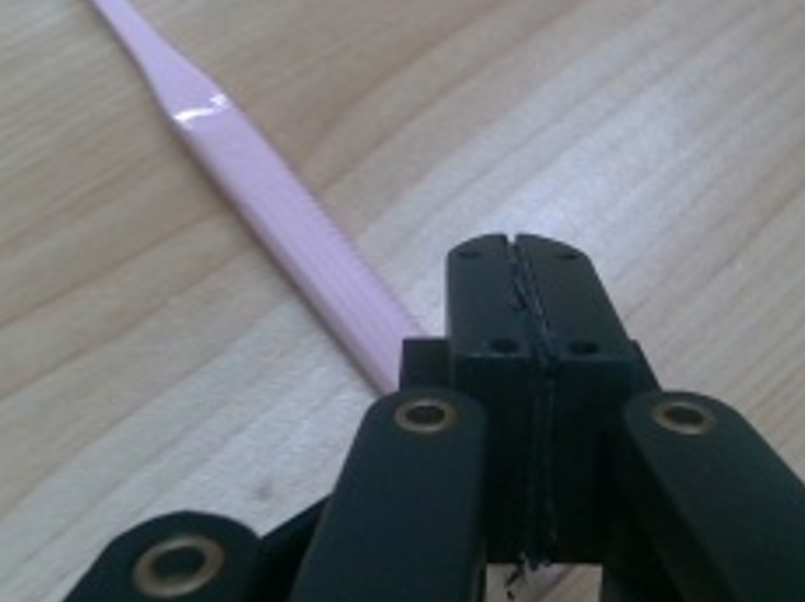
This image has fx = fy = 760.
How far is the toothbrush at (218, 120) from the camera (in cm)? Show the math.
Real span ≈ 1.3 cm
Edge pixels: (189, 145), (237, 105)
Apparent span = sqrt((237 - 189)^2 + (145 - 105)^2) = 62 px
Distance = focal length * real span / apparent span = 760 * 1.3 / 62 = 15.9 cm
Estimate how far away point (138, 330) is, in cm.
13.6
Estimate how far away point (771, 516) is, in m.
0.062
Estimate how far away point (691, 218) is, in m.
0.152
